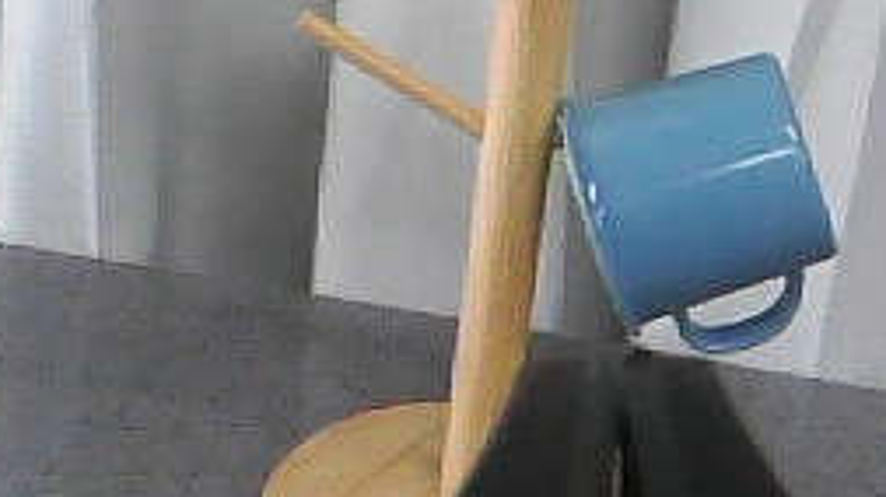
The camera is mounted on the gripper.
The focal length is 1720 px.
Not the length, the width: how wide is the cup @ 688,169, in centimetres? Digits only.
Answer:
6.8
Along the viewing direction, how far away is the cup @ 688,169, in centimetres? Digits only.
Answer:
49.2
